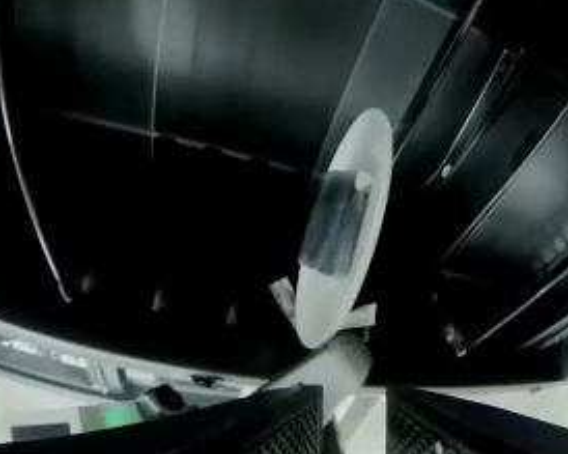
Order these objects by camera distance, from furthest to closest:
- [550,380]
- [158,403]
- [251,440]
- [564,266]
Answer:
[550,380] > [564,266] > [158,403] > [251,440]

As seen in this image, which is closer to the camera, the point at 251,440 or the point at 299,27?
the point at 251,440

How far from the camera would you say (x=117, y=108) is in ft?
1.303

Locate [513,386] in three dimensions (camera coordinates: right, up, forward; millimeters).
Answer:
(277, -204, 298)

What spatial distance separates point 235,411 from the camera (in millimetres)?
82

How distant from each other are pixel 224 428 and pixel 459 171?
42.6 cm

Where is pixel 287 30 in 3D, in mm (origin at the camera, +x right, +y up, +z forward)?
(-4, 222, 326)

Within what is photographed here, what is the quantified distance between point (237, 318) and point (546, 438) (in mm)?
263

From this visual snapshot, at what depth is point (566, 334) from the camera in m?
0.294

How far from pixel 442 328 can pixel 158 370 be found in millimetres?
300

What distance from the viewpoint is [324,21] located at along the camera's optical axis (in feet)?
1.033

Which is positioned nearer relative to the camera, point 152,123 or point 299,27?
point 299,27

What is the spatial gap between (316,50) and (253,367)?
0.341 metres

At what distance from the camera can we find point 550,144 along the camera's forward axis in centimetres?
25.2

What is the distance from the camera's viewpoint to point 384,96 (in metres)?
0.362

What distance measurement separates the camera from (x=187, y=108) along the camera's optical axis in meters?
0.398

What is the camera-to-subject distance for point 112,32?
1.087 ft

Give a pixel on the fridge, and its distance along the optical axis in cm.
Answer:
[193, 23], 32.6 cm
